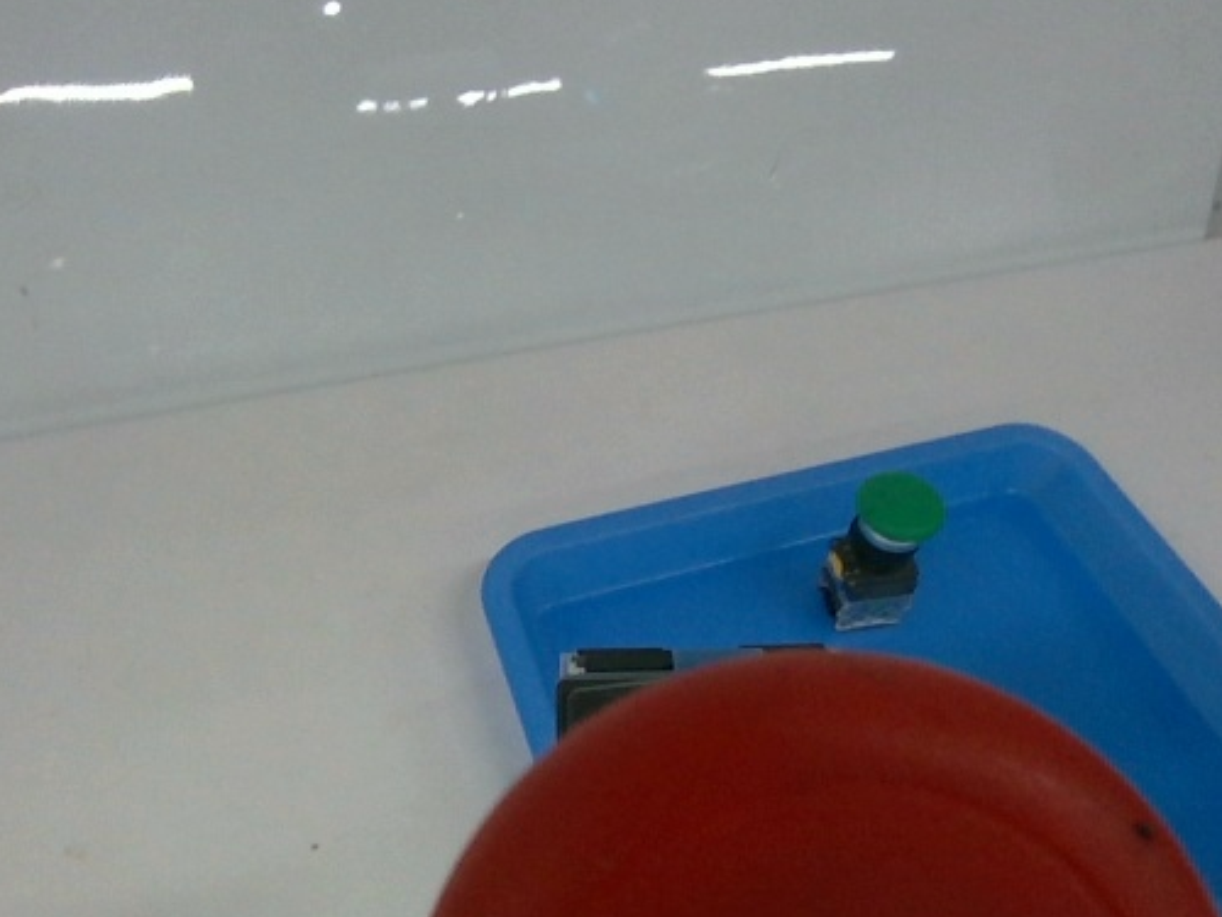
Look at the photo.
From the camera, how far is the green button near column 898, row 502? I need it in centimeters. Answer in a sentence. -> Seen from the camera, the green button near column 898, row 502 lies at a depth of 41.7 cm.
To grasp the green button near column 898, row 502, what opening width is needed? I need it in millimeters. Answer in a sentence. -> Side to side, the width of the green button near column 898, row 502 is about 38 mm.
